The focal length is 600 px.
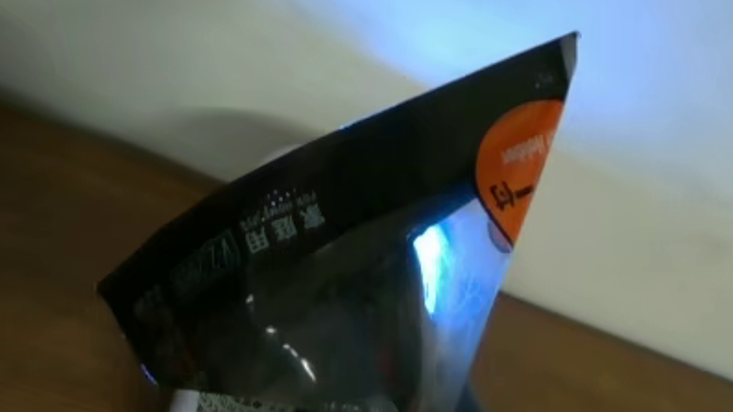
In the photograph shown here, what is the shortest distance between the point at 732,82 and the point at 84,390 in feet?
0.914

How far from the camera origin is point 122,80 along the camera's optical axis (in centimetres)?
27.6

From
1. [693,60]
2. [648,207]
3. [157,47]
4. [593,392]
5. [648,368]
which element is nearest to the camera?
[693,60]

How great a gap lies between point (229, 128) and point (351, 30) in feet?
0.290

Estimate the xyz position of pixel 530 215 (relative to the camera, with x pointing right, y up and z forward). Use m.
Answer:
(0.084, -0.005, 0.302)

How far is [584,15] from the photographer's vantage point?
0.673 feet

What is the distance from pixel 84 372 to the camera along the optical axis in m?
0.251

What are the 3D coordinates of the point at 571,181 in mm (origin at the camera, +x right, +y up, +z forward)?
(96, 11, 275)

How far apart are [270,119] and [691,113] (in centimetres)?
18.0

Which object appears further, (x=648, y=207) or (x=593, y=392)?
(x=593, y=392)

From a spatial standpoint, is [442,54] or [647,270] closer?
[442,54]

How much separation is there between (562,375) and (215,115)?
0.238 meters

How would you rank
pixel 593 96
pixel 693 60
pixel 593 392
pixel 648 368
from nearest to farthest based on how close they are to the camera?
pixel 693 60
pixel 593 96
pixel 593 392
pixel 648 368

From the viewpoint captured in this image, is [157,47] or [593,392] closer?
[157,47]

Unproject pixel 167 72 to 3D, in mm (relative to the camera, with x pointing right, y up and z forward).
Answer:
(-88, 59, 267)

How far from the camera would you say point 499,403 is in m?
0.319

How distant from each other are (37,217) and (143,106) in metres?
0.067

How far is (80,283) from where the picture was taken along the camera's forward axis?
0.873ft

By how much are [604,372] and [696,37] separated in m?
0.223

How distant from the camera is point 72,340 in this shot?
0.835 ft

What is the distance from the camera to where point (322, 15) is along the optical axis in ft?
0.745

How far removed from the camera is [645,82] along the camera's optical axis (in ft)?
0.729

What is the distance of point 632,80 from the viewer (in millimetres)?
223
